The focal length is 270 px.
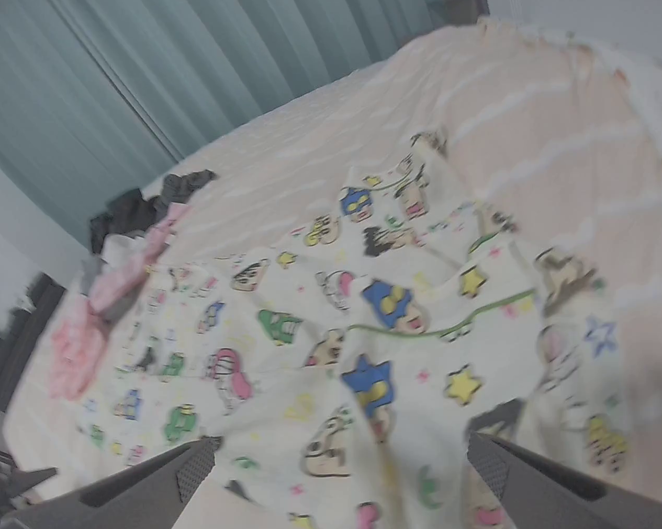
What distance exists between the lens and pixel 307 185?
0.426 m

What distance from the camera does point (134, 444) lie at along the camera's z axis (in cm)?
21.8

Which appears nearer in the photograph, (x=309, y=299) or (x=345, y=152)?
(x=309, y=299)

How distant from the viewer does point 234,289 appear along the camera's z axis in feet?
0.927

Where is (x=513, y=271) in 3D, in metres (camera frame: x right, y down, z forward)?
(0.122, 0.001, 0.160)

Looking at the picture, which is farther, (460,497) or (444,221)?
(444,221)

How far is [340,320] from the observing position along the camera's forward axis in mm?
230

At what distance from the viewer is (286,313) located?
25.0 cm

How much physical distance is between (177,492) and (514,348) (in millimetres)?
192

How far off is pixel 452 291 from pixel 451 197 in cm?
9.4

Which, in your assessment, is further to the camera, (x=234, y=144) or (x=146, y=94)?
(x=146, y=94)

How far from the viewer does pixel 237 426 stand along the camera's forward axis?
7.02 inches

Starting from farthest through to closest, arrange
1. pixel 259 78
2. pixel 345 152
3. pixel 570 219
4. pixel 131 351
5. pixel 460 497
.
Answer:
1. pixel 259 78
2. pixel 345 152
3. pixel 131 351
4. pixel 570 219
5. pixel 460 497

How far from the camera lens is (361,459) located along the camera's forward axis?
0.130 metres

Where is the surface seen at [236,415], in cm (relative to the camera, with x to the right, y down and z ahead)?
(-7.5, 11.6, 18.4)

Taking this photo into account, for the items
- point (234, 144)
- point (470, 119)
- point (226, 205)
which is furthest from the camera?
point (234, 144)

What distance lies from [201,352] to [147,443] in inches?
4.62

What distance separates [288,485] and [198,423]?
0.115m

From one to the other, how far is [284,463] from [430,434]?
0.097 meters

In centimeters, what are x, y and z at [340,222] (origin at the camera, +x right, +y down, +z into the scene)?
(1.1, -4.6, 30.2)

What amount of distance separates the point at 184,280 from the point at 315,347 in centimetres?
26.5

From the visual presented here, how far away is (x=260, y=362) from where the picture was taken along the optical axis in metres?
0.226

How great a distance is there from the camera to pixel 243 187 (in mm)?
548
